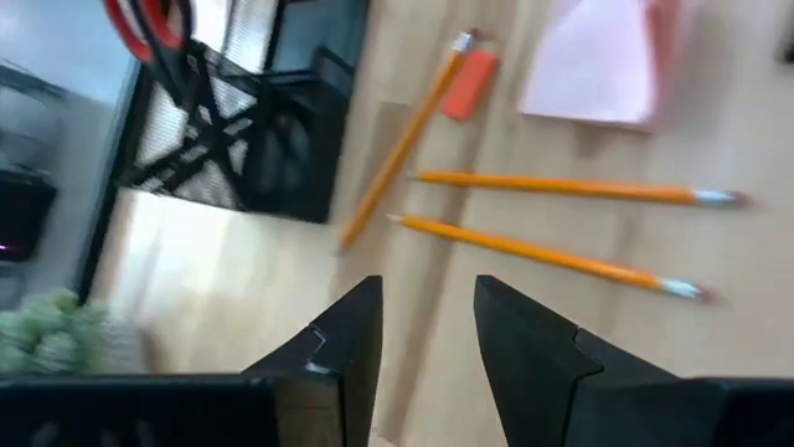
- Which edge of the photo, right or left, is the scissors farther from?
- right
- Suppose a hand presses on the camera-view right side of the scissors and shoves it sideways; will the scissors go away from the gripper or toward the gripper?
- away from the gripper
